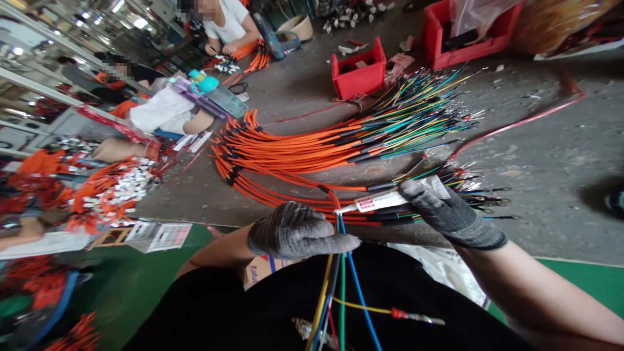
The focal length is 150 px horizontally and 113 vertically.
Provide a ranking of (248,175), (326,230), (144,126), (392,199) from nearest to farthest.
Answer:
(326,230), (392,199), (248,175), (144,126)

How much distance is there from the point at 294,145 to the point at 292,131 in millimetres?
128

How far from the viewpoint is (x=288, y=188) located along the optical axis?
1.618ft

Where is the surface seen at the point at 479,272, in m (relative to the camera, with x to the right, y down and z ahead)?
(0.232, 0.174, 0.208)

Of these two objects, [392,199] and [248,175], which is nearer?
[392,199]

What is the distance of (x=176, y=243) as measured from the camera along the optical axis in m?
1.569

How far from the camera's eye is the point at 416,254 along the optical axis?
36.1 cm

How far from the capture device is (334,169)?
46.5cm

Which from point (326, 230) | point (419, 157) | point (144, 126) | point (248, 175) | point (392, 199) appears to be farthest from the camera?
point (144, 126)

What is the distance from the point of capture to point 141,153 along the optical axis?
1030 mm

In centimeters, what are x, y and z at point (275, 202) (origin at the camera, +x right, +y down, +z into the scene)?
(-11.0, 11.2, 48.9)

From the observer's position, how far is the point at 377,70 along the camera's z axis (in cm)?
46.1

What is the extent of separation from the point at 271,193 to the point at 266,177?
8.6 cm

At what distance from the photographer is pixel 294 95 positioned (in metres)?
0.699

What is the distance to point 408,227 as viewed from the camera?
0.331 m

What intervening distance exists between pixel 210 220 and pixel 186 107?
75.7cm

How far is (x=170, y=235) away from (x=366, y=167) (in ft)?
6.790

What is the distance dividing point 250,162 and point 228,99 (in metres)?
0.470

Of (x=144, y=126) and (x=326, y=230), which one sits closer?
(x=326, y=230)

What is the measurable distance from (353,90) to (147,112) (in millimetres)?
913

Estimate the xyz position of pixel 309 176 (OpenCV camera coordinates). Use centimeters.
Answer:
(-0.1, 0.1, 48.1)

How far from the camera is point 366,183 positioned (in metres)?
0.403
